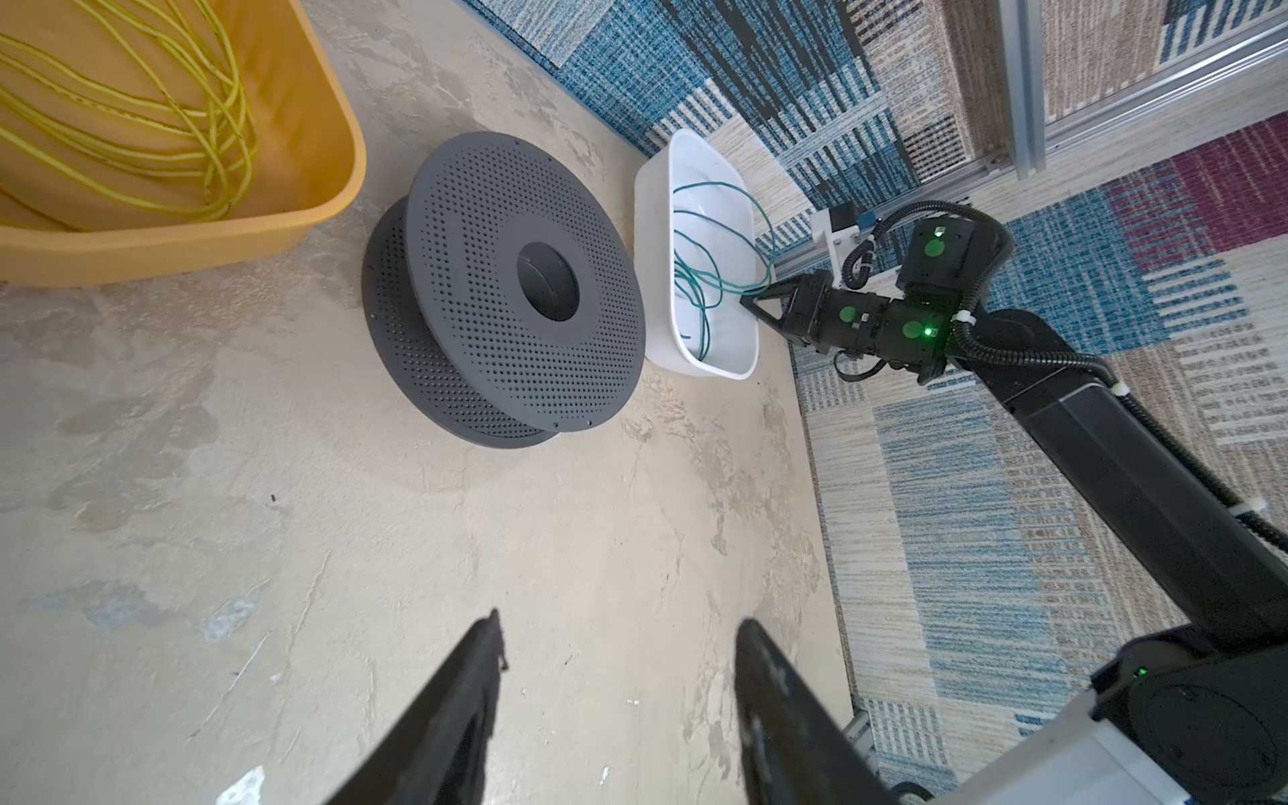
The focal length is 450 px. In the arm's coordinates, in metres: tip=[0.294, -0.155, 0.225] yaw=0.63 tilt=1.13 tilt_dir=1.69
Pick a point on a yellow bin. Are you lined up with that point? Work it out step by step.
Yellow bin: at (310, 160)
Where the gripper would land if lowered straight down: (309, 633)
Offset right in the image ≈ -0.067 m
Offset up in the image ≈ 0.225 m
Image right, in the arm's axes = (cos(yaw), sin(yaw)) = (cos(0.63), sin(0.63)) = (0.808, 0.589)
Image up, in the arm's axes = (-sin(yaw), cos(yaw)) = (-0.589, 0.808)
Move = offset right × image right + offset up × image up = -0.067 × (0.808, 0.589) + 0.225 × (-0.589, 0.808) = (-0.187, 0.142) m
New position = tip + move = (0.294, -0.155) + (-0.187, 0.142) = (0.107, -0.013) m
Distance to move = √((-0.187)² + 0.142²) = 0.235 m
Lined up (within 0.02 m)? 0.235 ≥ 0.02, so no
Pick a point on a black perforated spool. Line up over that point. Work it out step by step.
Black perforated spool: at (494, 199)
Where the gripper would land if lowered straight down: (309, 633)
Offset right in the image ≈ 0.023 m
Offset up in the image ≈ 0.236 m
Image right, in the arm's axes = (cos(yaw), sin(yaw)) = (cos(0.63), sin(0.63)) = (0.808, 0.589)
Image up, in the arm's axes = (-sin(yaw), cos(yaw)) = (-0.589, 0.808)
Move = offset right × image right + offset up × image up = 0.023 × (0.808, 0.589) + 0.236 × (-0.589, 0.808) = (-0.120, 0.204) m
New position = tip + move = (0.294, -0.155) + (-0.120, 0.204) = (0.174, 0.049) m
Distance to move = √((-0.120)² + 0.204²) = 0.237 m
Lined up before moving (within 0.02 m)? 0.237 ≥ 0.02, so no
